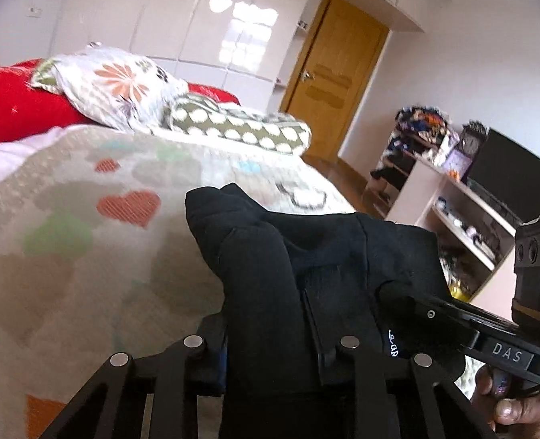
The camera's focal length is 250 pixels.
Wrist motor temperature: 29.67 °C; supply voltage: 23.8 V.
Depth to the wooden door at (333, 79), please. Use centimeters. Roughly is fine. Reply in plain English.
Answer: Somewhere near 257 cm.
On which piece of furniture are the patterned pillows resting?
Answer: On the bed
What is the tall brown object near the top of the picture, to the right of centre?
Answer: A wooden door
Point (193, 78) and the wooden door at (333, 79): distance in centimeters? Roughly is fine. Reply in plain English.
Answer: The distance is about 169 cm.
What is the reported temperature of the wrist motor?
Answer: The wrist motor temperature is 29.67 °C.
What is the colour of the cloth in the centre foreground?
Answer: Black or very dark
